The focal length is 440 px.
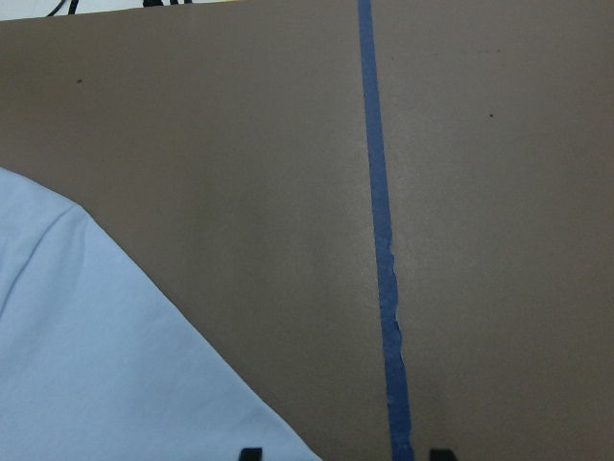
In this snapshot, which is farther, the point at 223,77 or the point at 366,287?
the point at 223,77

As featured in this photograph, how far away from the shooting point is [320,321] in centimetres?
23.4

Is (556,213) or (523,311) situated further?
(556,213)

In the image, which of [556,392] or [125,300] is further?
[125,300]

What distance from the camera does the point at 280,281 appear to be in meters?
0.247

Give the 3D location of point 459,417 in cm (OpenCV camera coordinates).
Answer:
(7.1, 8.8, 20.8)

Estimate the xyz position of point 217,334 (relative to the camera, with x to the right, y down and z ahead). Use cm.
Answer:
(-4.8, 5.6, 23.6)

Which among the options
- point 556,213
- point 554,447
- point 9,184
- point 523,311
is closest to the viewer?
point 554,447

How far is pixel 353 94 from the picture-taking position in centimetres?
30.5

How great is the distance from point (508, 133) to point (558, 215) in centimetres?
6.2

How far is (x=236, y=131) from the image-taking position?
0.299 meters

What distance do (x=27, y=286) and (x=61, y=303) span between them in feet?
0.082

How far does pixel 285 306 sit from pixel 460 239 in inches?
4.12

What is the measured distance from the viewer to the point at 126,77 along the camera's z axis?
0.331 meters

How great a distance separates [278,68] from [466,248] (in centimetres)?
18.4

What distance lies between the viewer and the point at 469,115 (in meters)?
0.290

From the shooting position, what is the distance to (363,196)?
26.8cm

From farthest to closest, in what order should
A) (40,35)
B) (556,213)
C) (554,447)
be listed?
(40,35), (556,213), (554,447)

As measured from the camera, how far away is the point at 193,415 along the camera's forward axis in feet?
0.714

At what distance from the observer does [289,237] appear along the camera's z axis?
0.850 ft

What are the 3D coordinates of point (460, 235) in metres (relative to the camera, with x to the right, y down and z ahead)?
(0.086, 0.004, 0.251)

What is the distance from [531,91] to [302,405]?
24.6cm
